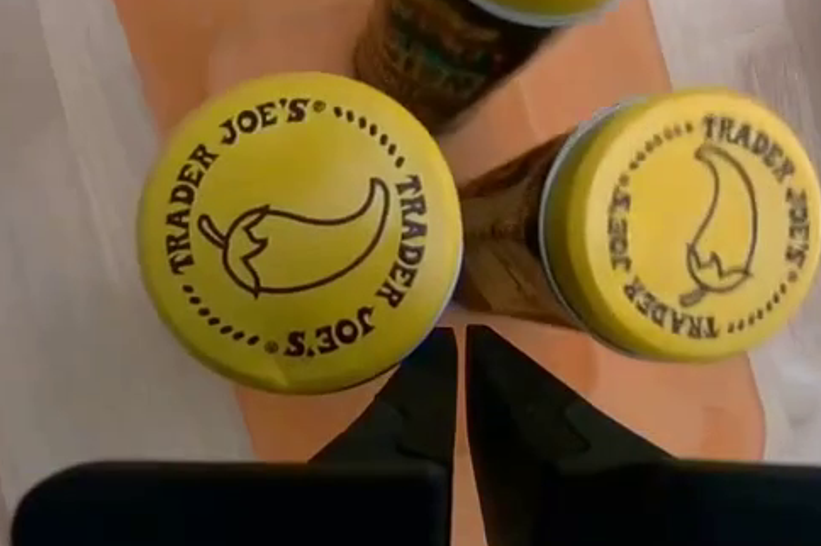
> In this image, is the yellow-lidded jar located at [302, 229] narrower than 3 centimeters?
No.
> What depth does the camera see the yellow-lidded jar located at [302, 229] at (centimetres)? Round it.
The yellow-lidded jar located at [302, 229] is at a depth of 7 centimeters.
